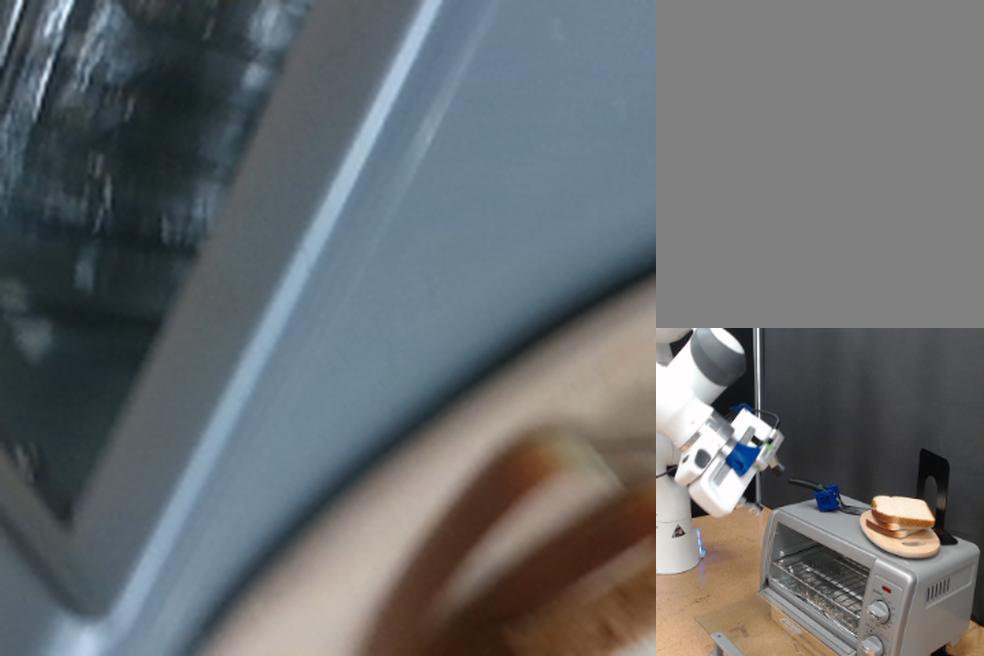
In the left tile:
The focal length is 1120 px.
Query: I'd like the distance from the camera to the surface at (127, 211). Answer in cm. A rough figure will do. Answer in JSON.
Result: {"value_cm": 37}
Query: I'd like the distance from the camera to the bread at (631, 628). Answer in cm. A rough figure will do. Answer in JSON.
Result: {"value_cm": 20}
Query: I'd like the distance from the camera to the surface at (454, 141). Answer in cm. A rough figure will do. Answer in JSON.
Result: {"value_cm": 20}
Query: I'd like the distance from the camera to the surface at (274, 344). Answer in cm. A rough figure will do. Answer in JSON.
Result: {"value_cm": 21}
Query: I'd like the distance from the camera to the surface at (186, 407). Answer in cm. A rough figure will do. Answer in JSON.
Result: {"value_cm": 22}
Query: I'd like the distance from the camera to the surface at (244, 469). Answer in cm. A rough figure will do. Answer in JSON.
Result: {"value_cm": 22}
